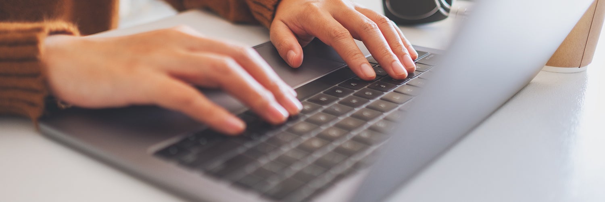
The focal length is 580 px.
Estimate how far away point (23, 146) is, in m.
0.38
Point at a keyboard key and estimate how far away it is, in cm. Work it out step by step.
Pixel: (283, 188)
Endpoints: (266, 196), (300, 181)
Size in the image = √((300 − 266)² + (196 − 181)²) = 37 px
True size ≈ 1.9 cm
Distance from the camera = focal length × true size ÷ size in the image = 580 × 1.9 ÷ 37 = 29.8 cm
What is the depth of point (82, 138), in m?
0.36
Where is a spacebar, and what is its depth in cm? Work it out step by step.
Pixel: (324, 83)
Endpoints: (296, 95), (351, 71)
Size in the image = √((351 − 296)² + (95 − 71)²) = 60 px
True size ≈ 4.8 cm
Distance from the camera = focal length × true size ÷ size in the image = 580 × 4.8 ÷ 60 = 46.4 cm
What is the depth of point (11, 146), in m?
0.38
